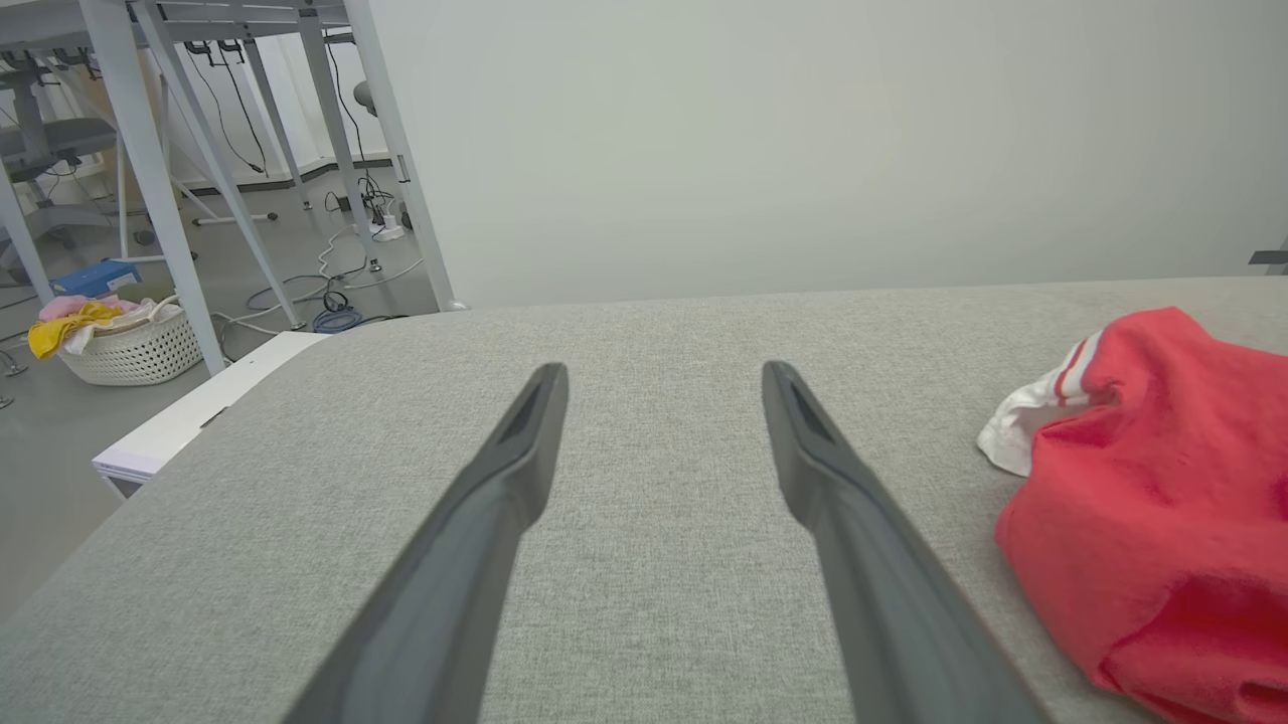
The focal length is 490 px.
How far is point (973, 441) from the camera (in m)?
0.258
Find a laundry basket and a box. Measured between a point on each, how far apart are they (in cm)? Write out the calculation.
Laundry basket: pixel (141, 355), depth ≈ 101.0 cm
Box: pixel (92, 283), depth ≈ 113.2 cm
Difference across the image ≈ 32.1 cm
Depth difference = 113.2 − 101.0 = 12.2 cm
Distance = √(difference across the image² + depth difference²) = √(32.1² + 12.2²) = 34.3 cm
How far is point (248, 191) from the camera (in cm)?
256.8
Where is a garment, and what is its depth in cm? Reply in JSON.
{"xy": [1142, 524], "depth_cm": 15.7}
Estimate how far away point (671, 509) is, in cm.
23.9
